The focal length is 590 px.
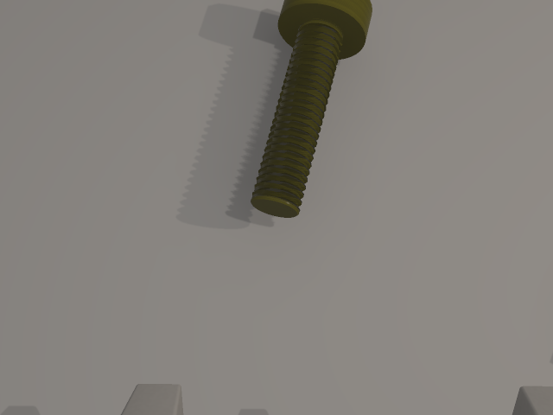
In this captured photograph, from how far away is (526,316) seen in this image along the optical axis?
25.3 centimetres

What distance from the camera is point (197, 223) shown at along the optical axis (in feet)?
0.779

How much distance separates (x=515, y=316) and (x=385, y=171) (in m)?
0.082

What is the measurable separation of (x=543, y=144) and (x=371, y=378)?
0.452 ft

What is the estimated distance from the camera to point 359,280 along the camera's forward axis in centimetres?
24.4

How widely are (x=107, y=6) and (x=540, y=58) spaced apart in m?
0.207

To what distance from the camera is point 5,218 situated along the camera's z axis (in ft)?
0.735

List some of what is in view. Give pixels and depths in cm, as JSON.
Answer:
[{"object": "bolt", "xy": [306, 94], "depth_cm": 23.0}]

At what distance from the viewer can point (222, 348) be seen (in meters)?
0.226

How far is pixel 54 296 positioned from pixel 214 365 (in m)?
0.066

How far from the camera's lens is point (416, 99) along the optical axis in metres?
0.272

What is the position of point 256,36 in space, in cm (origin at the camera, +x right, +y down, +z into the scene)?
(-0.9, -7.7, 26.6)

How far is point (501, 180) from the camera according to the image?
0.269m

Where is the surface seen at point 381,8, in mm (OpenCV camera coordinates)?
(50, -95, 282)

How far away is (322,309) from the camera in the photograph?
0.779 feet
